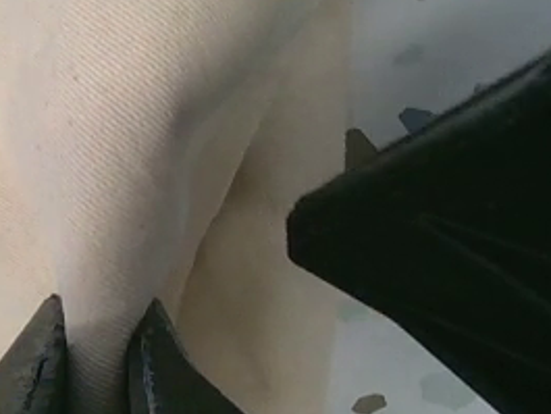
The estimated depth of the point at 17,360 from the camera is 10.7 cm.
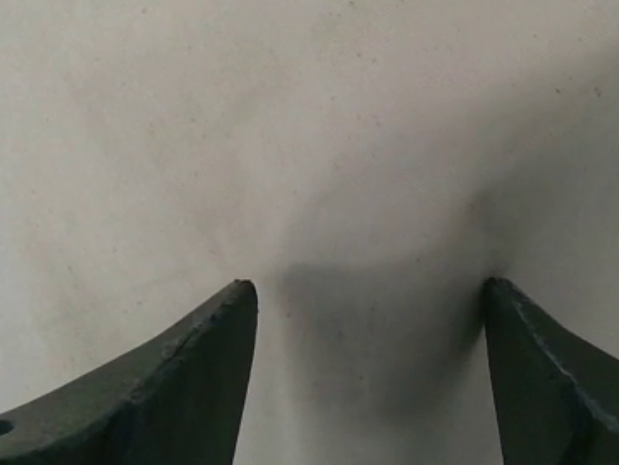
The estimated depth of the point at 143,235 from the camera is 17.2 cm.
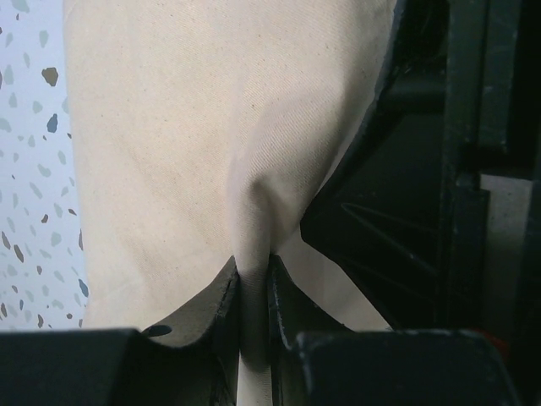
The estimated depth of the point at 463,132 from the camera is 5.3 cm.
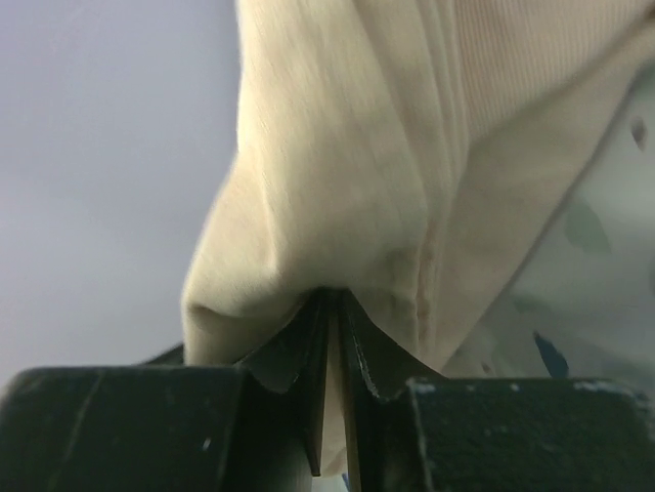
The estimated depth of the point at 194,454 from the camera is 3.2 cm.
